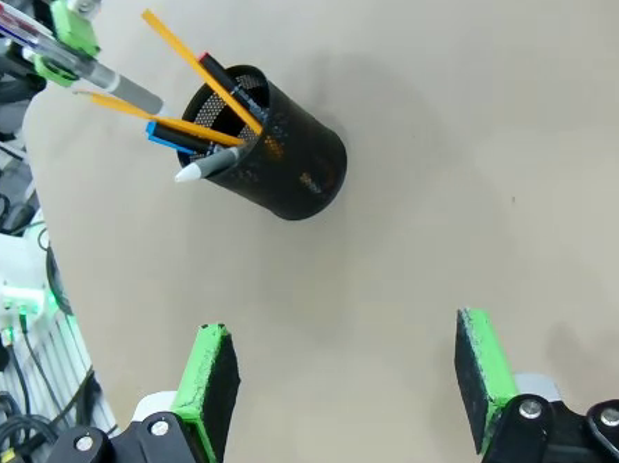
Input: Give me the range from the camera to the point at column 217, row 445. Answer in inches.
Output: Around 4.8 in.
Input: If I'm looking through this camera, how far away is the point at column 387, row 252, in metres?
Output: Looks like 0.339 m.
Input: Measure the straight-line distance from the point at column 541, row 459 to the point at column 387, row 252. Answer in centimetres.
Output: ~25.5 cm
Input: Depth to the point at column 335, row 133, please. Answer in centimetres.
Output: It's roughly 37.8 cm from the lens.
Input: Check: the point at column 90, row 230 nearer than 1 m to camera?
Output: yes
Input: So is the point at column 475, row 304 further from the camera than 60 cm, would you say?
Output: no
